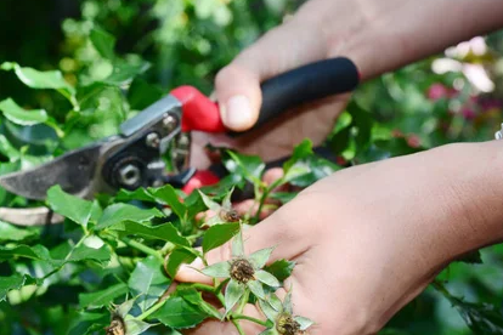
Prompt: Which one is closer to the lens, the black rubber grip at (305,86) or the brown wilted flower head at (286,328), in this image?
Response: the brown wilted flower head

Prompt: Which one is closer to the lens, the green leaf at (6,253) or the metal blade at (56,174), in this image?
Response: the green leaf

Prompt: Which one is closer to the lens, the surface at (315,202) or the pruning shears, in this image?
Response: the surface at (315,202)

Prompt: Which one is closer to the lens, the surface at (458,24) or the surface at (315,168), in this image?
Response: the surface at (315,168)

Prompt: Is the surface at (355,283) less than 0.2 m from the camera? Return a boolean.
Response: false

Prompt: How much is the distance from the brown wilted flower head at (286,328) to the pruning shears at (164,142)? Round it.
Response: 0.16 m

